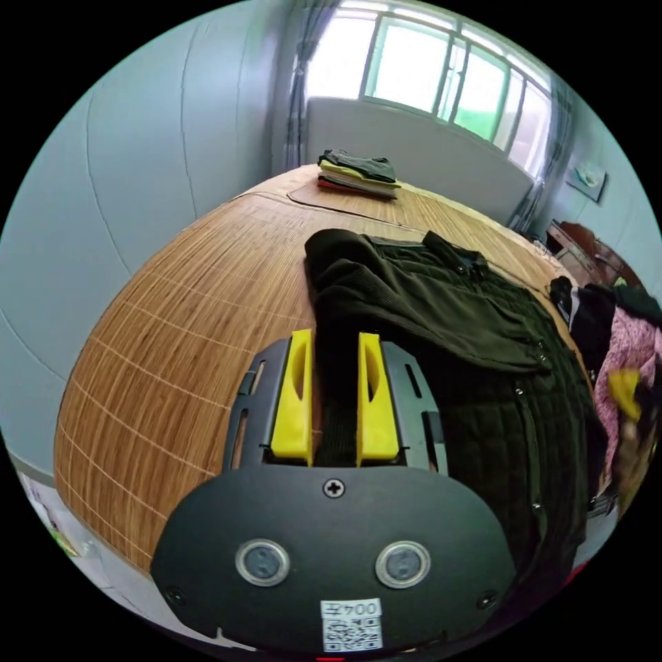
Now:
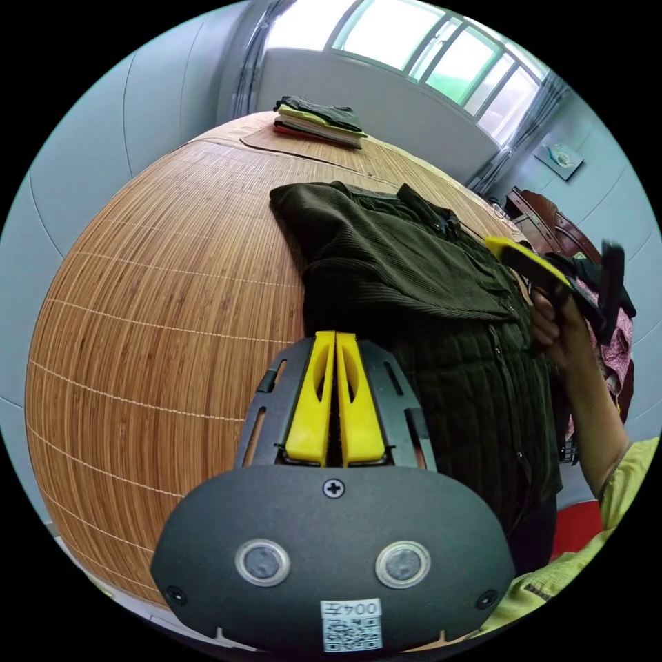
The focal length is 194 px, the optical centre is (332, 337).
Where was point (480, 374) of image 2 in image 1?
[493, 414]
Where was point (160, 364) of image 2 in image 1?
[201, 364]
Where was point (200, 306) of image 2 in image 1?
[239, 329]
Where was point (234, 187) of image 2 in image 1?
[278, 239]
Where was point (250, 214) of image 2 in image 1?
[288, 262]
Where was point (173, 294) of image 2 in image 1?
[221, 317]
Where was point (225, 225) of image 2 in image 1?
[267, 270]
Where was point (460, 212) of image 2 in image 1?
[494, 254]
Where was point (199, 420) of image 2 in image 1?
[219, 408]
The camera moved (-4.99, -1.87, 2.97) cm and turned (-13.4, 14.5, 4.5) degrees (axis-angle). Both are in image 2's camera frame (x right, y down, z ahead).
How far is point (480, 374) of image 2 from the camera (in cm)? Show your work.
Match in image 1: (493, 414)
Lens distortion: too large to triangulate
Depth ≈ 22.5 cm
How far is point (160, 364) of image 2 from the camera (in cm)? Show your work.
Match in image 1: (201, 364)
Lens distortion: too large to triangulate
Depth ≈ 12.3 cm
